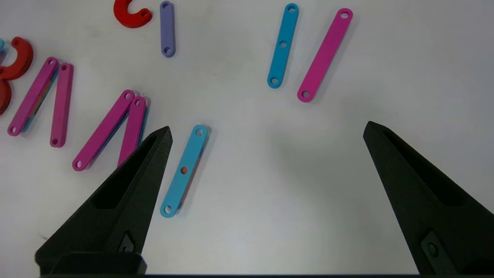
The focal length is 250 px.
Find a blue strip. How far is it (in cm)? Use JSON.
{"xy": [170, 205], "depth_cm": 30.1}
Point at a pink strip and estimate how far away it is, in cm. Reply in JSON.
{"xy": [43, 78], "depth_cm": 37.0}
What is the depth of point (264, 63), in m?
0.328
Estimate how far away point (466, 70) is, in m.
0.286
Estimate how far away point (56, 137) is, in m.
0.351
